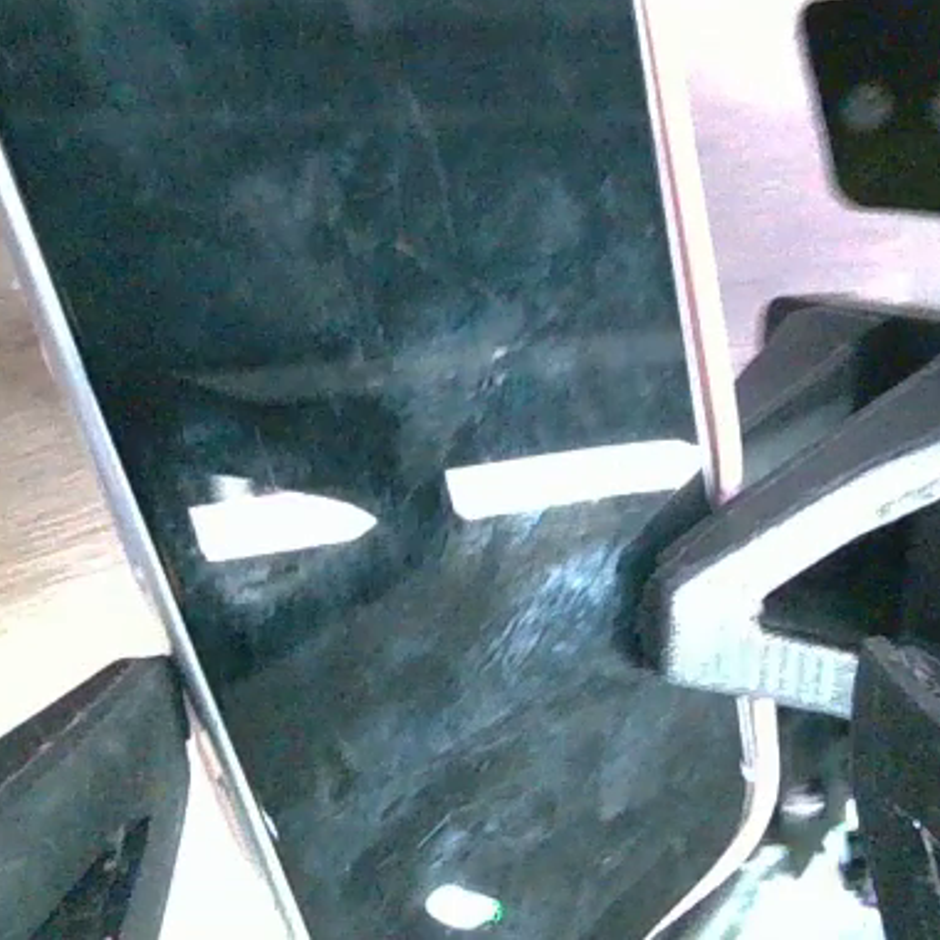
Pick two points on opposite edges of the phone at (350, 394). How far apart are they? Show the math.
Physical span ≈ 7.3 cm
Edges: (102, 477), (714, 273)
Span in pixels = √((714 - 102)² + (477 - 273)²) = 645 px
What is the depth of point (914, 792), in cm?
8.0
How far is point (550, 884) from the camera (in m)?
0.125
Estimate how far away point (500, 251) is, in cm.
10.5
